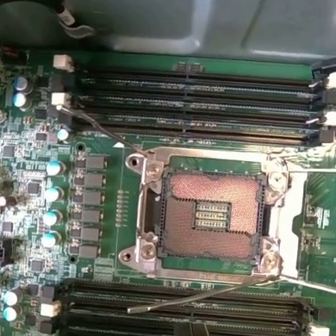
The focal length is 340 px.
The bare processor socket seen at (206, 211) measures 57 millimetres across.
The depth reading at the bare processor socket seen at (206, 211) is 199 millimetres.
